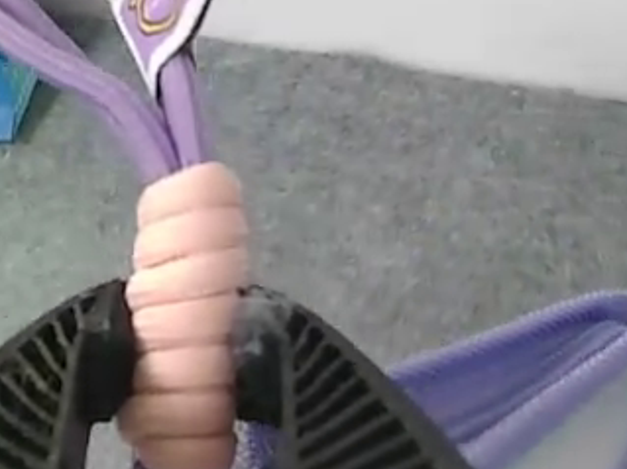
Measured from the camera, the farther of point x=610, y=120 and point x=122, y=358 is point x=610, y=120.
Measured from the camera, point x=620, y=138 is 395 millimetres away.
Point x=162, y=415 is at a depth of 119 millimetres.
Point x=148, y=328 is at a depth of 120 millimetres.
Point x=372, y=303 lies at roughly 387 millimetres from the camera.
